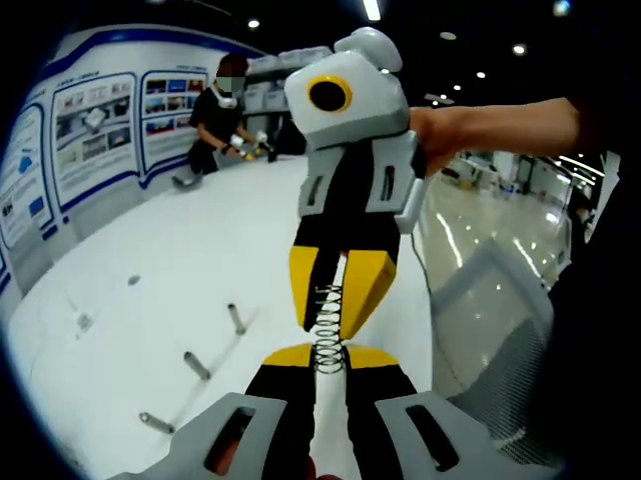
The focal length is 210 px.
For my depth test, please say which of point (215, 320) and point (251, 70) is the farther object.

point (251, 70)

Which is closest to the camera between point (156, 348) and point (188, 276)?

point (156, 348)

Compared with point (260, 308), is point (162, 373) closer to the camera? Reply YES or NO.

YES

